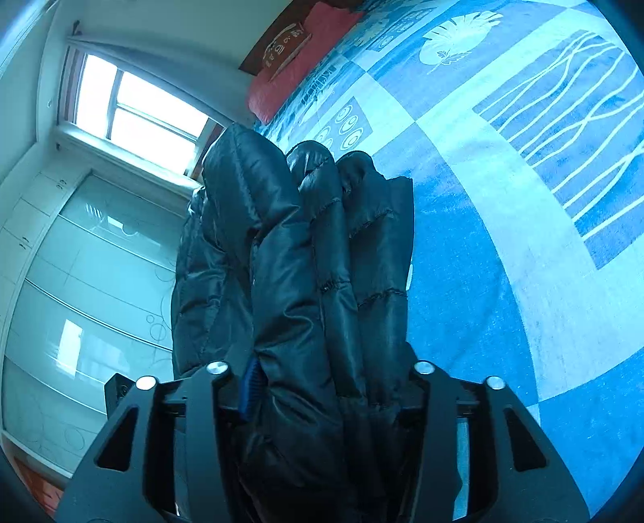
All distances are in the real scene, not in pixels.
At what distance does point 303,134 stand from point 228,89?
1.346 m

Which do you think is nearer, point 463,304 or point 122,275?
point 463,304

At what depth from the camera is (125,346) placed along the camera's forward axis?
145.4 centimetres

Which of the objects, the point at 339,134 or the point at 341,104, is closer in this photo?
the point at 339,134

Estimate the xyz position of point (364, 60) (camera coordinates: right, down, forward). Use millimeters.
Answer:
(79, -380, 351)

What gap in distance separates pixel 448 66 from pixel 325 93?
0.365m

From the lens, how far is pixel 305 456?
71 millimetres

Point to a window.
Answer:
(141,108)

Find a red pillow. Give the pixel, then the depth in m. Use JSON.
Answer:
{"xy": [290, 76], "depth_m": 0.943}

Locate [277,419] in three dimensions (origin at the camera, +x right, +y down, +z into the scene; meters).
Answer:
(-0.017, 0.061, 0.080)

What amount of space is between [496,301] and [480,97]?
14.5 cm

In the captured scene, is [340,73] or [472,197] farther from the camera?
[340,73]

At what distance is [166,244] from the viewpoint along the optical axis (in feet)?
6.797

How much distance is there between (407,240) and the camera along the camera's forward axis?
13.8cm

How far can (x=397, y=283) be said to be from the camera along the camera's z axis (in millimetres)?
114

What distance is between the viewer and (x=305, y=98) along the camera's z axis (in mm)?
613

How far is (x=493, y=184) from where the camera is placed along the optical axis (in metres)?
0.105

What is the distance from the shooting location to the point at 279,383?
3.38 inches

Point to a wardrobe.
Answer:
[88,281]

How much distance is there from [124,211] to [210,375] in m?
2.710
